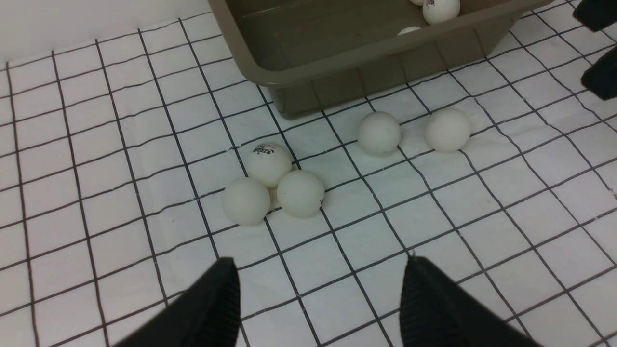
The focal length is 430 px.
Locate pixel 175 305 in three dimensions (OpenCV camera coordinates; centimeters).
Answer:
(-2.7, 2.6, 8.9)

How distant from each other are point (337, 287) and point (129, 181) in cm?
20.9

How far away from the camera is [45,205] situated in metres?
0.381

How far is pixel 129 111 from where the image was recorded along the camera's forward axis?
438 millimetres

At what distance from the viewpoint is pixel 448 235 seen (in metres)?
0.364

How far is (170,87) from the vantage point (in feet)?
1.491

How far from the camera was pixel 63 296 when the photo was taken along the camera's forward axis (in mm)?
338

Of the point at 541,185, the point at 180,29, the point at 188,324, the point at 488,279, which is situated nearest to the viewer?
the point at 188,324

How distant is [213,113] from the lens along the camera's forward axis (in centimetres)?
43.7

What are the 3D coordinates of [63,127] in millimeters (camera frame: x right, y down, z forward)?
(-241, -51, 427)

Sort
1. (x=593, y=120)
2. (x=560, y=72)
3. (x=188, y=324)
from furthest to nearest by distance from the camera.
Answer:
(x=560, y=72) → (x=593, y=120) → (x=188, y=324)

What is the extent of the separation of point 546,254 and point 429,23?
282 millimetres

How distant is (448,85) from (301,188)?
8.30 inches

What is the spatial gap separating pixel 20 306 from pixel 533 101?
49.2cm

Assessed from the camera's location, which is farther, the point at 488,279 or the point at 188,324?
the point at 488,279

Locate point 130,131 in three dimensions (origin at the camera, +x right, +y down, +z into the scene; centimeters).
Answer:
(-17.5, -4.6, 42.4)

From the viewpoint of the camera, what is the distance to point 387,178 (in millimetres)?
393

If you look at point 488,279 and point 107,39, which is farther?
point 107,39

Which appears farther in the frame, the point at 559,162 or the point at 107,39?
the point at 107,39

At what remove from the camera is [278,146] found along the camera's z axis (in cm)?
37.1

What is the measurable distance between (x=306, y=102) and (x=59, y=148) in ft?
0.778

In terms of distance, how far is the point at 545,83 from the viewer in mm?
454

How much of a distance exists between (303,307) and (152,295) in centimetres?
11.8
